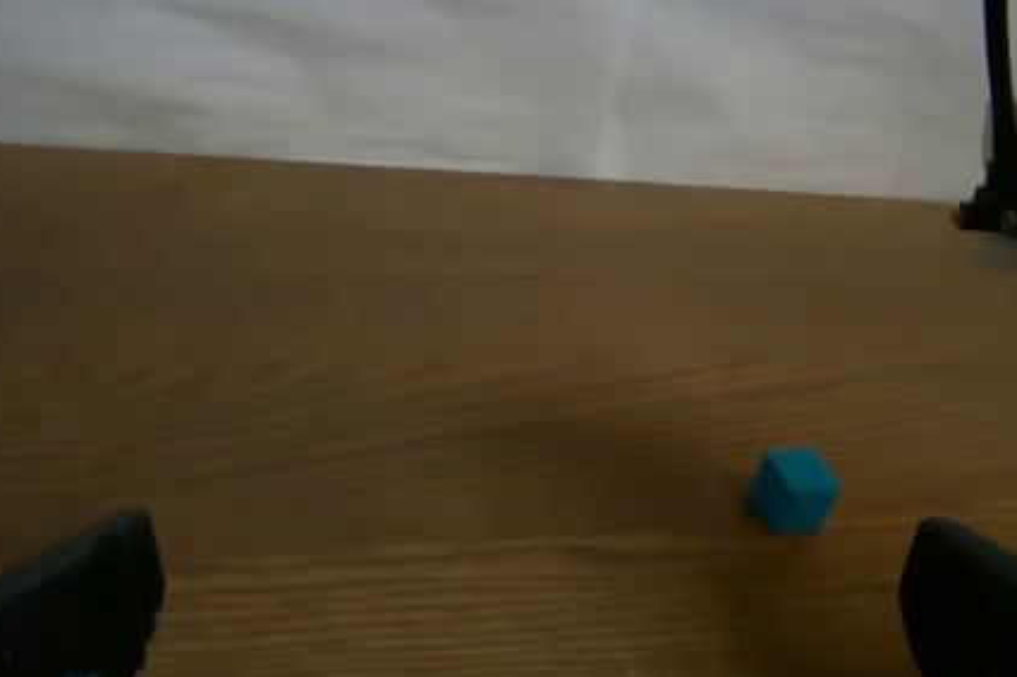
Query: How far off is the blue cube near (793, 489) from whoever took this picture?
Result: I'd say 34.2 centimetres.
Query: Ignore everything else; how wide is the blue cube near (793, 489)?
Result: About 3.9 centimetres across.
